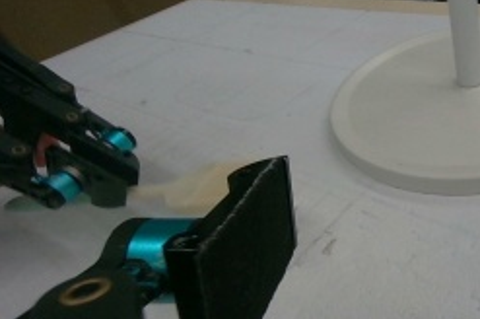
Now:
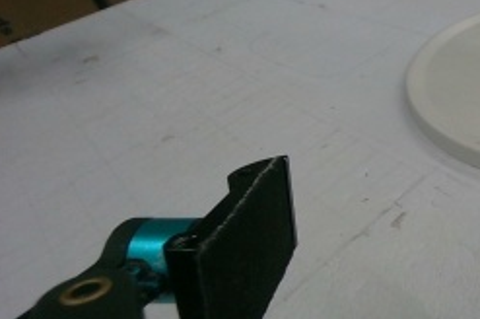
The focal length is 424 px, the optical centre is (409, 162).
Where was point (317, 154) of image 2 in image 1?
hidden
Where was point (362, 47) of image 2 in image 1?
[288, 87]
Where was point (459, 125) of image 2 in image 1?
[381, 150]
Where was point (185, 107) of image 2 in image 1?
hidden
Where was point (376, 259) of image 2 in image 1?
[308, 287]
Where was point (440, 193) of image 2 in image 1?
[367, 216]
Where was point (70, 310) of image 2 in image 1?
on the gripper
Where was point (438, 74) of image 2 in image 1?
[360, 105]
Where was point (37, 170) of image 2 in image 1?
out of view
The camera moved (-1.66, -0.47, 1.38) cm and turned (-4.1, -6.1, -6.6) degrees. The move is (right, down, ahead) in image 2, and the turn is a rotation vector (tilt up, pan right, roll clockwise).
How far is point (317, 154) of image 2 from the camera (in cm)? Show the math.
In image 1: hidden, so can't triangulate
Estimated depth ~ 26.3 cm
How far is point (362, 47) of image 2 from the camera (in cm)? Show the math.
In image 1: (288, 87)
Lens distortion: small
Without the rotation = (288, 87) rotated by (4.1, 6.1, 6.6) degrees = (345, 47)
Shift in x = 345 - 362 = -17 px
Pixels from centre = 345 - 409 = -64 px
Depth = (focal length * move right - pixels from centre * move ahead) / shift = (424 * (-1.66) - (-64) * 1.38) / (-17) = (-703.84 - (-88.32)) / (-17) = -615.52 / (-17) = 36.2 cm
